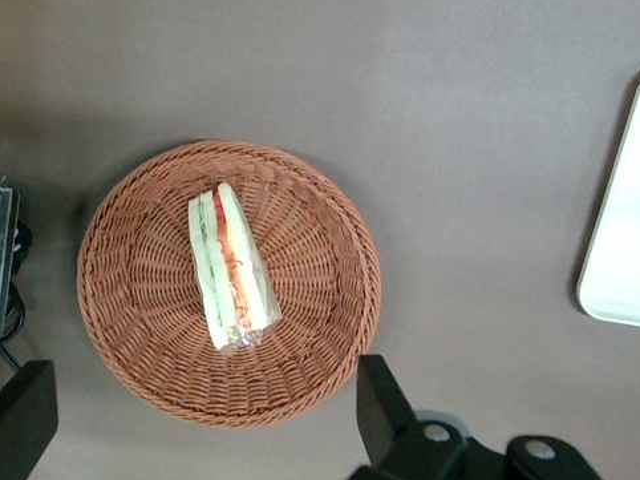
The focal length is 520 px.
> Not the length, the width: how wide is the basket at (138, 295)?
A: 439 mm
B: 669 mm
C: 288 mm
C
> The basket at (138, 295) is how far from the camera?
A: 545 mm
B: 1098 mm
A
